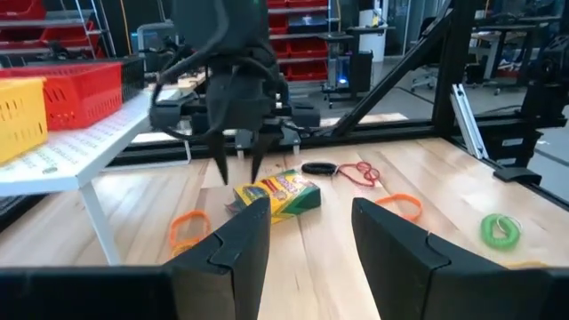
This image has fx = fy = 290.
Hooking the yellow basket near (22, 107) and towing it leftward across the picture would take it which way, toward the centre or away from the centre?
away from the centre
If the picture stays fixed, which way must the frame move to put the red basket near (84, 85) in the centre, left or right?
left
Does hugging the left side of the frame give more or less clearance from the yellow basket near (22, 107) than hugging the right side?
less
